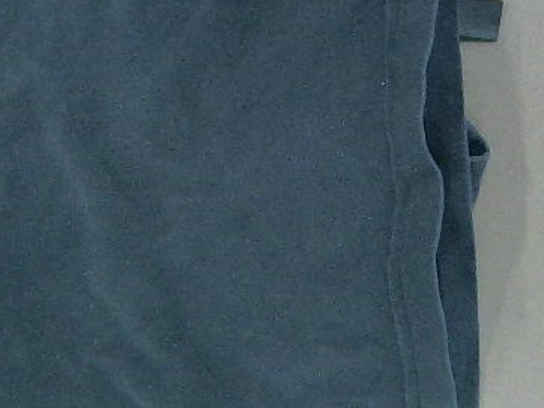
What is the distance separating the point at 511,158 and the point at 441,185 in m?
0.033

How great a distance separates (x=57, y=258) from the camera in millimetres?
358

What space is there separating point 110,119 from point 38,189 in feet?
0.188

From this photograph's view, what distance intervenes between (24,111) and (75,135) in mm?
33

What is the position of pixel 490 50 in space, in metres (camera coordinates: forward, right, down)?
(0.277, 0.088, -0.062)

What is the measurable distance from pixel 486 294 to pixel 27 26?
0.252 meters

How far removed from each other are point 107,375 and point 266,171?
0.137 m

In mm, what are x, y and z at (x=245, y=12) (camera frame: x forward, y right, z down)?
(302, -12, -85)

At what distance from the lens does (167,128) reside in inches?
12.80

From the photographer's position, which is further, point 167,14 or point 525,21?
point 167,14

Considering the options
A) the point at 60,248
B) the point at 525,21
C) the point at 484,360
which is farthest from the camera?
the point at 60,248

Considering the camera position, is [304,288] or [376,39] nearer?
[376,39]

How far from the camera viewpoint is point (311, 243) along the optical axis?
1.010 ft

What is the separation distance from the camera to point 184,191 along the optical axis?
32.7 centimetres

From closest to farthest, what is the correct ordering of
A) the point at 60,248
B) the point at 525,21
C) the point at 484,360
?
the point at 525,21 < the point at 484,360 < the point at 60,248

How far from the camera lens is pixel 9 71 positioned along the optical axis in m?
0.351

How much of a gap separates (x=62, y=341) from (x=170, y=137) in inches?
4.91

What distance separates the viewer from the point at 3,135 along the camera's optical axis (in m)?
0.358

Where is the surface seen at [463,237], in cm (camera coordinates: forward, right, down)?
(28.3, 7.7, 1.3)

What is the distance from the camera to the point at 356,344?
0.306 meters

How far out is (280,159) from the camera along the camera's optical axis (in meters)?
0.307

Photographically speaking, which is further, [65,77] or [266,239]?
[65,77]

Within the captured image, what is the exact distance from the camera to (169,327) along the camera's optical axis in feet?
1.115
